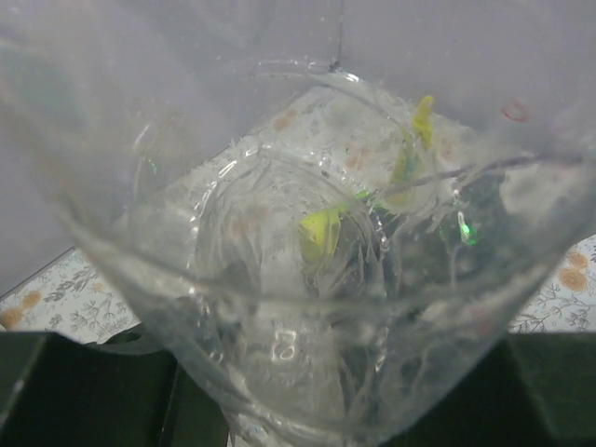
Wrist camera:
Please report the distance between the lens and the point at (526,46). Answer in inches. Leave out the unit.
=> 25.6
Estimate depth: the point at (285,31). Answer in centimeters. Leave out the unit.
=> 77.1
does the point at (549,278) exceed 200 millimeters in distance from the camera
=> Yes
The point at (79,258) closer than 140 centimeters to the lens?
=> Yes
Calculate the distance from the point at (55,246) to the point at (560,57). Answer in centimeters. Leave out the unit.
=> 93.3
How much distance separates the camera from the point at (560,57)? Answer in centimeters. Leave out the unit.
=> 62.5
